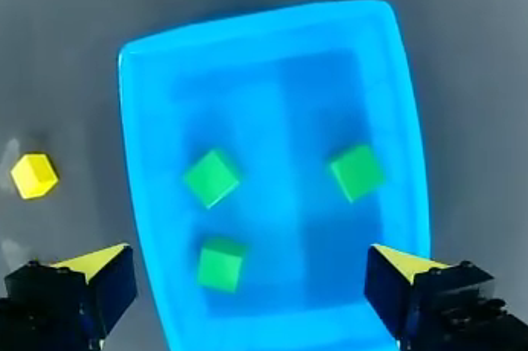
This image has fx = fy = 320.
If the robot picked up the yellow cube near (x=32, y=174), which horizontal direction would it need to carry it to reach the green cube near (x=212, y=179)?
right
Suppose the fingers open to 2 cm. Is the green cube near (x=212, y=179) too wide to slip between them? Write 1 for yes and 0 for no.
1
